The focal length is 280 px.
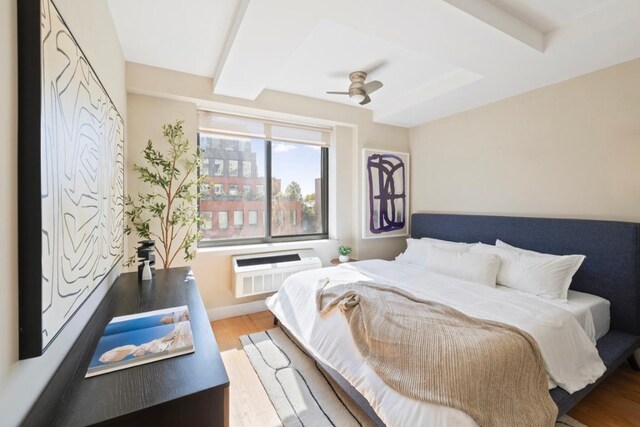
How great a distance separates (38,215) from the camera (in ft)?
2.47

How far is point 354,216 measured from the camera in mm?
4000

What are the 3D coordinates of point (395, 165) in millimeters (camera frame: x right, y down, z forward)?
(1102, -700, 4094)

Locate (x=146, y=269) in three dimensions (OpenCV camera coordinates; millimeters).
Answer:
(-1260, 407, 2037)

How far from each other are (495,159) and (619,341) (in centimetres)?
192

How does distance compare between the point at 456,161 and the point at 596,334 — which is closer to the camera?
the point at 596,334

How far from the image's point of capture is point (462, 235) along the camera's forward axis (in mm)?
3371

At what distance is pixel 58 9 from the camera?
98 cm

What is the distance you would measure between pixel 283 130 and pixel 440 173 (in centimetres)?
217

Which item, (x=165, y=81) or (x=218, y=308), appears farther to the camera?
(x=218, y=308)

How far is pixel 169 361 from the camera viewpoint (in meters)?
1.02

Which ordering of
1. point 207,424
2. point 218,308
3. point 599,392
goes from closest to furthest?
point 207,424
point 599,392
point 218,308

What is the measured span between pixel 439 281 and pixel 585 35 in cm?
209

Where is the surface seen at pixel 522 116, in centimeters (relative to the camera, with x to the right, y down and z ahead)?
(211, -101, 292)

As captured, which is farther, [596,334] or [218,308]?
[218,308]

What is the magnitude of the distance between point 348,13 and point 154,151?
2.10 m

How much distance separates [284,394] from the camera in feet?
6.47

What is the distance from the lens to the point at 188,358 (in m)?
1.05

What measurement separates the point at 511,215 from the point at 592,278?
88cm

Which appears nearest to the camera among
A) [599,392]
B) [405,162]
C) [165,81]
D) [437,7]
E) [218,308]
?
[437,7]

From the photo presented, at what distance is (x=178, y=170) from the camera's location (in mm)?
2854

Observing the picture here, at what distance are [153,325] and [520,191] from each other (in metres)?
3.42

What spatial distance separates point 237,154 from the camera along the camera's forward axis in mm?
3414
